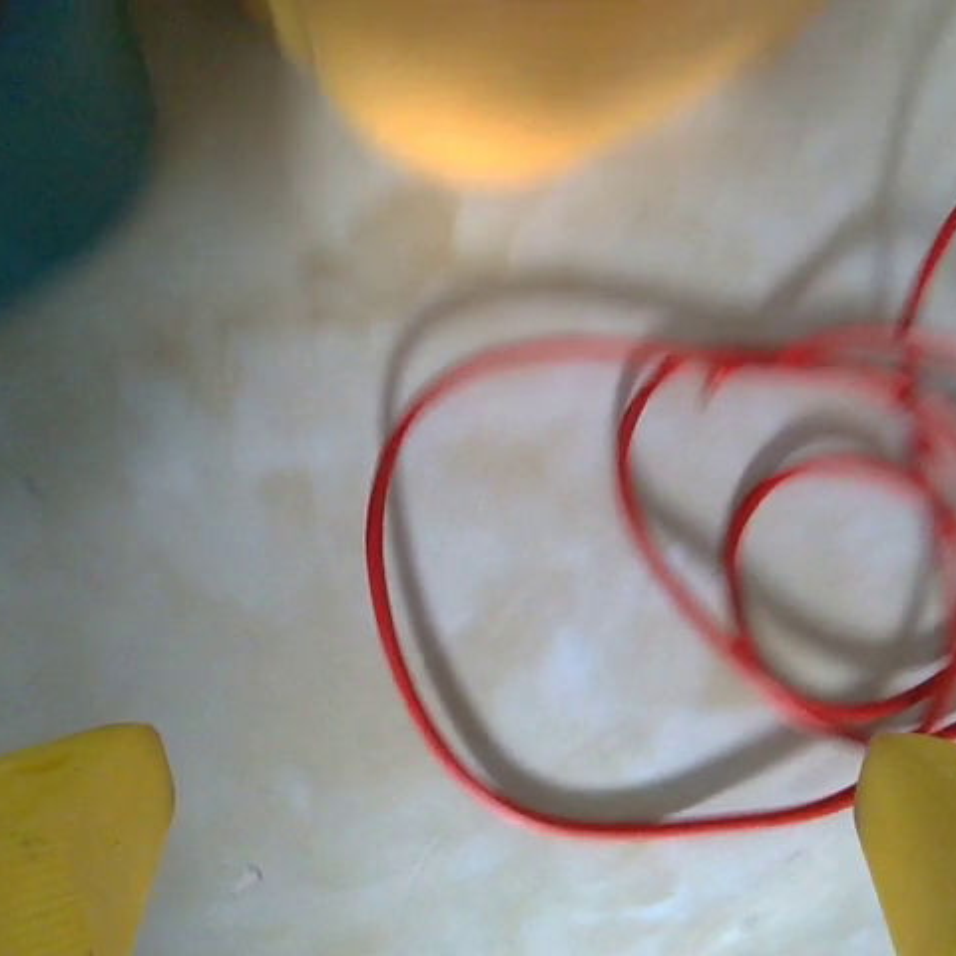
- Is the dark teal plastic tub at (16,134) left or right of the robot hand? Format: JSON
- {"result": "left"}
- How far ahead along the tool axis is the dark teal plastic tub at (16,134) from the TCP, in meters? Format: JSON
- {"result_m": 0.053}
